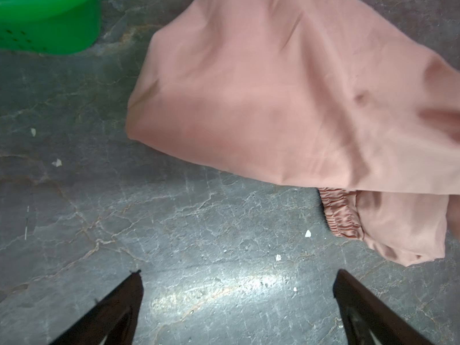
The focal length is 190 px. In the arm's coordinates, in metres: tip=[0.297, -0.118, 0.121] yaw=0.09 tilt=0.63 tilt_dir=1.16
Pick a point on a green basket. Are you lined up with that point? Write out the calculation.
Green basket: pixel (52, 26)
Going straight down, the gripper lands at: (200, 232)
Offset right in the image ≈ -0.106 m
Offset up in the image ≈ 0.141 m
Image right, in the arm's axes = (cos(yaw), sin(yaw)) = (cos(0.09), sin(0.09)) = (0.996, 0.090)
Image up, in the arm's axes = (-sin(yaw), cos(yaw)) = (-0.090, 0.996)
Move = offset right × image right + offset up × image up = -0.106 × (0.996, 0.090) + 0.141 × (-0.090, 0.996) = (-0.118, 0.131) m
Target = tip + move = (0.297, -0.118) + (-0.118, 0.131) = (0.179, 0.013) m
Distance to move = √((-0.118)² + 0.131²) = 0.176 m
Lined up (within 0.02 m)? 0.176 ≥ 0.02, so no
